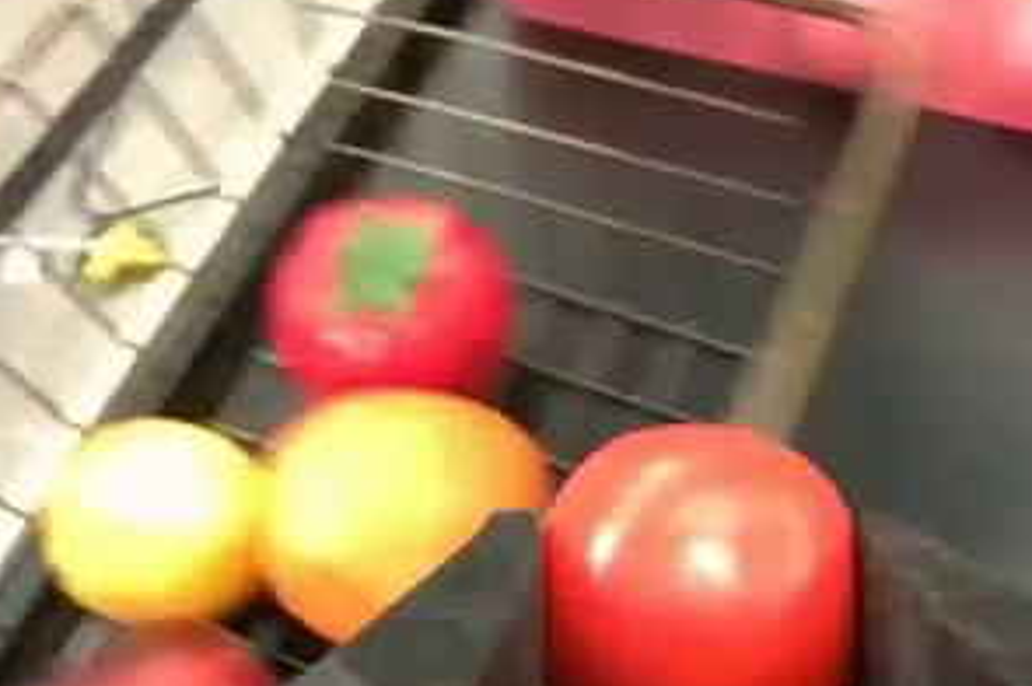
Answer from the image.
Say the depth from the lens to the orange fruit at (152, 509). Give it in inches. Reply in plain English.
In this image, the depth of the orange fruit at (152, 509) is roughly 11.2in.
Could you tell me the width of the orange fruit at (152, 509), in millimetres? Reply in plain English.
The width of the orange fruit at (152, 509) is 59mm.
